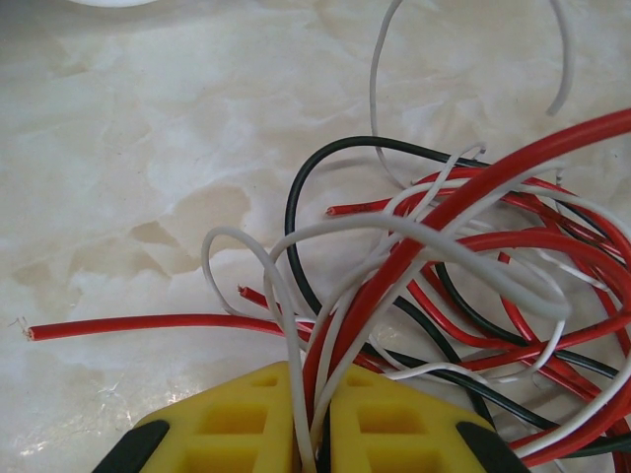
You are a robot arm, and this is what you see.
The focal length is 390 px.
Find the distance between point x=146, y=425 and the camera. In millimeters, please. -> 63
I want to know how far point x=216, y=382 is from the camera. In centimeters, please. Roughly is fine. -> 12
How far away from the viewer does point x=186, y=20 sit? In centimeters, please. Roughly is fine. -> 15
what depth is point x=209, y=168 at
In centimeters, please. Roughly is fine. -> 14
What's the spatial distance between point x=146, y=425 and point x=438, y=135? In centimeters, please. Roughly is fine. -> 14
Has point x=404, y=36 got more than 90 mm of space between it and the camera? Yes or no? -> yes
